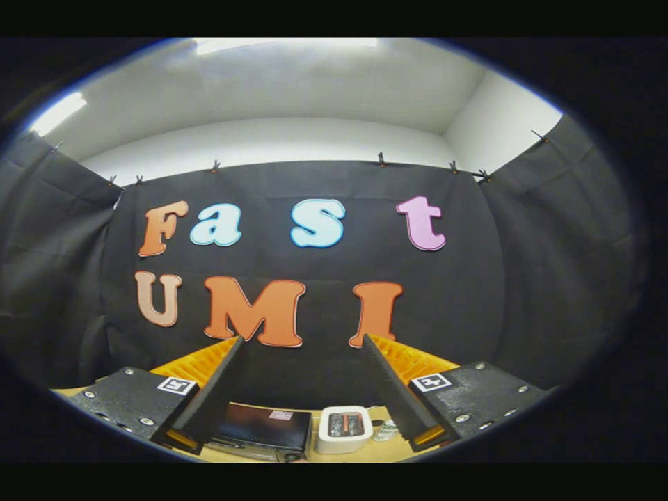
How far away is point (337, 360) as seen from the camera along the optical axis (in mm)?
733

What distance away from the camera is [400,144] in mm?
2126

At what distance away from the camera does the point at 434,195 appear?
3.282 ft

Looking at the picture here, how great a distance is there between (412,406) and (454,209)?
1131mm

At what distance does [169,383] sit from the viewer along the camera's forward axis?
2.30 inches

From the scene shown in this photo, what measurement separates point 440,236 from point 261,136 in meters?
1.889

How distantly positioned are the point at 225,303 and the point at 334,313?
40.3cm

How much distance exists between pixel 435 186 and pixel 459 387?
114.5 cm

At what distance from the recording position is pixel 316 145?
75.37 inches

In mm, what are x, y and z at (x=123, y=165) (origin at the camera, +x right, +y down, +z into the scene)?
(-2169, -1097, 1458)

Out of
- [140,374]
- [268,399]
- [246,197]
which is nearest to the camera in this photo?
[140,374]

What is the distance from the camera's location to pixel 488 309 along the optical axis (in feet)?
2.790

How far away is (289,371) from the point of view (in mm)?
704

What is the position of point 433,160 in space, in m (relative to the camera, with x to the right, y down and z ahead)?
(1.109, -1.121, 2.144)

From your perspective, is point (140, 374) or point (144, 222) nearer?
point (140, 374)

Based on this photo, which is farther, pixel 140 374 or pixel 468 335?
pixel 468 335

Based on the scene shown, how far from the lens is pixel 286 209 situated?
887 millimetres
